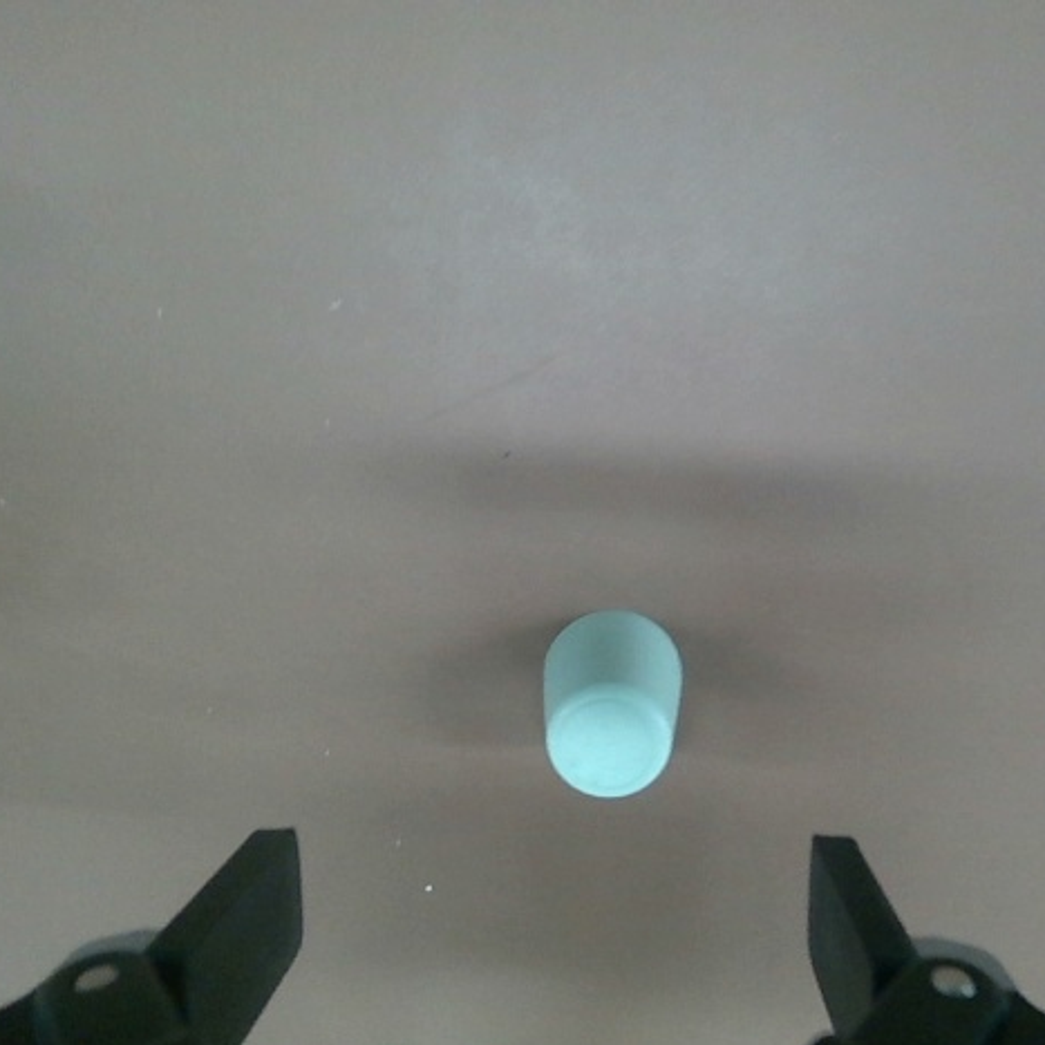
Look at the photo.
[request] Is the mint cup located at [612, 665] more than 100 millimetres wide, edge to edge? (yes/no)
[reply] No
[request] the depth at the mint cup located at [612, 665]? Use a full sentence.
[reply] Relative to the camera, the mint cup located at [612, 665] sits at a depth of 16 inches.
